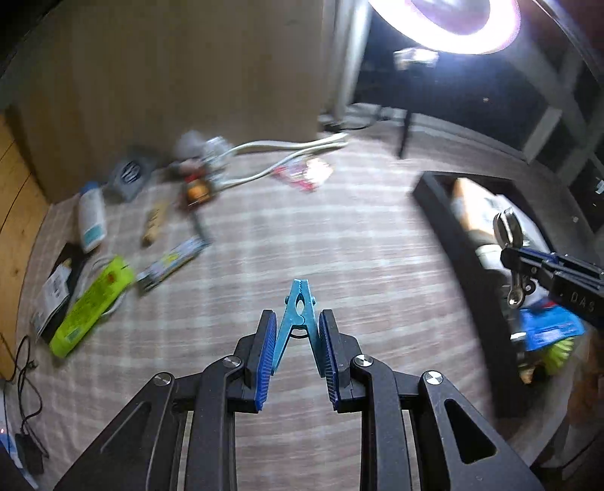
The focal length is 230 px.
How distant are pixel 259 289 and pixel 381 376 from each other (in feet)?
0.528

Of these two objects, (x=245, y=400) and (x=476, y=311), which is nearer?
(x=245, y=400)

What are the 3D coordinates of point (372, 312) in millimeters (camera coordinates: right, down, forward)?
(72, 55, 213)

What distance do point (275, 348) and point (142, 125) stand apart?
340 mm

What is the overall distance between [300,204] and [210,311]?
0.519 feet

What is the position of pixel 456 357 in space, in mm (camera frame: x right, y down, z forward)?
(172, 110, 191)

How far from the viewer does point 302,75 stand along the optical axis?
0.241 meters

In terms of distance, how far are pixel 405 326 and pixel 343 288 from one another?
7.6 cm

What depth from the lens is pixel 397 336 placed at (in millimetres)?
202

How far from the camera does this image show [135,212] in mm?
250

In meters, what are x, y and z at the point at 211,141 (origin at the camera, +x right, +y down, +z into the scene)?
(-0.115, -0.152, 0.267)

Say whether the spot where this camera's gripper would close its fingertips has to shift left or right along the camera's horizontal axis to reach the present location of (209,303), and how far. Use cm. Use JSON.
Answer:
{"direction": "left", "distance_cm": 8.4}

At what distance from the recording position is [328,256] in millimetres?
240

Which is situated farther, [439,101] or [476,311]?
[439,101]

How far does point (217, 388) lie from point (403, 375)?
0.066 meters

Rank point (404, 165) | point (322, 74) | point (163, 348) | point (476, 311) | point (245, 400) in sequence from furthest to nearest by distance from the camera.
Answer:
point (404, 165) > point (322, 74) > point (476, 311) > point (163, 348) > point (245, 400)

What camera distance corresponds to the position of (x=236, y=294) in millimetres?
211

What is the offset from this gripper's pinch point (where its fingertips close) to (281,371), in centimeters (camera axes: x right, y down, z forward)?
(-1.4, 6.4, 5.0)

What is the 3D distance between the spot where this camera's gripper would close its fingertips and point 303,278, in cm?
9.6

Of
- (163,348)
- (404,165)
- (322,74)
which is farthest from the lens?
(404,165)

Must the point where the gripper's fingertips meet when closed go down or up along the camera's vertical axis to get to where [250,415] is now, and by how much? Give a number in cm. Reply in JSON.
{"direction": "down", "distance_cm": 9.9}

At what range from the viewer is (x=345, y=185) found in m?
0.297

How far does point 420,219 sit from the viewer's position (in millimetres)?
280

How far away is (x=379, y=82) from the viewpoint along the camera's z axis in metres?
0.355

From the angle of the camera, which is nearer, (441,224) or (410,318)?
(410,318)

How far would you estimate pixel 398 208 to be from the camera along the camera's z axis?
28.6 cm

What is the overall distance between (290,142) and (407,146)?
23.4 cm
